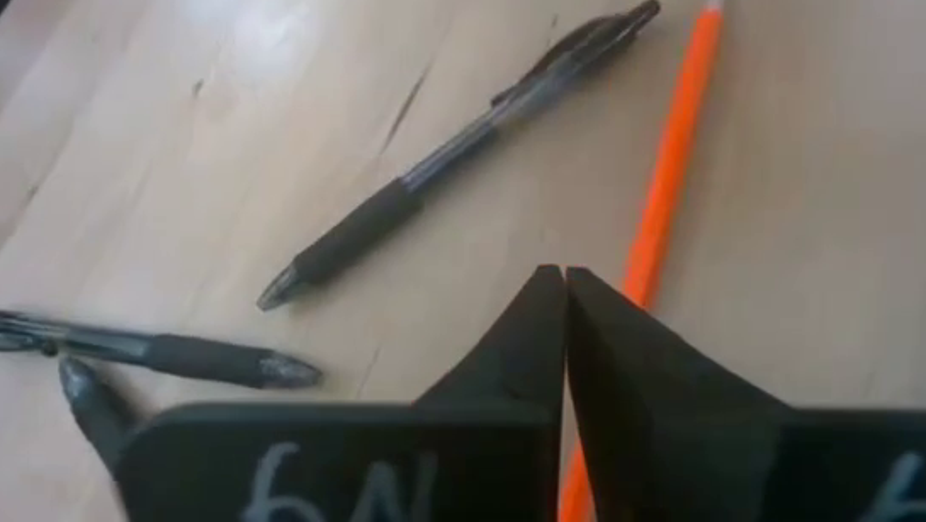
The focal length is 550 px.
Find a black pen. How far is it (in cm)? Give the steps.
Location: (598, 39)
Edge pixels: (259, 307), (647, 0)
Size in the image = sqrt((647 - 259)^2 + (307 - 0)^2) = 495 px
Physical size ≈ 14.5 cm
Depth = focal length * physical size / size in the image = 550 * 14.5 / 495 = 16.1 cm
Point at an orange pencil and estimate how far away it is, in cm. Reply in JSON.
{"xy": [673, 150], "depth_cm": 14.4}
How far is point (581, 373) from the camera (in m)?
0.085
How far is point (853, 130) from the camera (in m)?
0.135
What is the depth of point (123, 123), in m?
0.208
